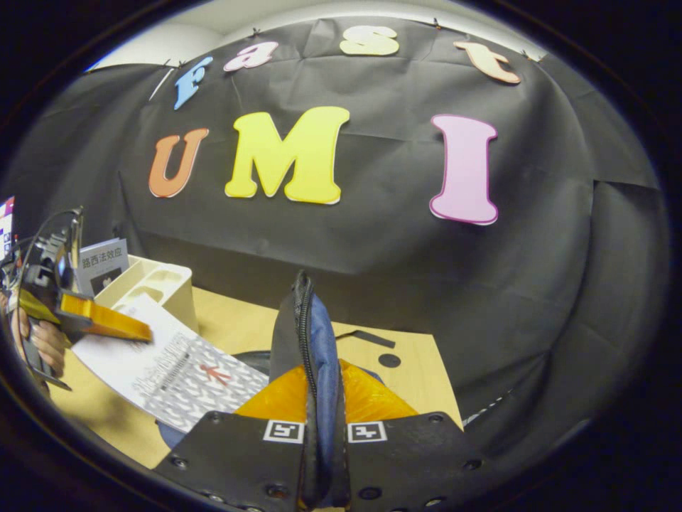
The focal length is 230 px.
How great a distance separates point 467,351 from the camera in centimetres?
51.1

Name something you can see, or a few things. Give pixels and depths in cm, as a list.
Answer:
- cream bookshelf [157, 284]: 34.4 cm
- wooden table [413, 370]: 44.6 cm

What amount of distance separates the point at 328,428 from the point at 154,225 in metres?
0.96

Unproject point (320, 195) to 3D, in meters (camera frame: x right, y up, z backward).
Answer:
(-0.048, 0.169, -0.534)

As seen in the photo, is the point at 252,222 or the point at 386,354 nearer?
the point at 386,354

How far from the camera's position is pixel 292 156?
20.81 inches

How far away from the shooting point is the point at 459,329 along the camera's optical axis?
0.53 metres

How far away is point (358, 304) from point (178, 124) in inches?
40.56

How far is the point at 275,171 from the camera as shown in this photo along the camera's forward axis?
54.6cm

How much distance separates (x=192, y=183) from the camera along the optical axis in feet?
1.95

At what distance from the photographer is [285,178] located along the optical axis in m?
0.55

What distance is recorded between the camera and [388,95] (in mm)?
443

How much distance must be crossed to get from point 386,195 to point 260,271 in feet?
1.32

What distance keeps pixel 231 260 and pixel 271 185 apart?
0.27 meters

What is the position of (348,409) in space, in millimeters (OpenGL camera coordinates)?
(4, -77, -78)

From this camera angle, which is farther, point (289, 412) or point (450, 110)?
point (450, 110)

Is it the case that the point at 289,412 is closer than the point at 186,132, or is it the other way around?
the point at 289,412

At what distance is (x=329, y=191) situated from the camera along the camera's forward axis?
0.53 m
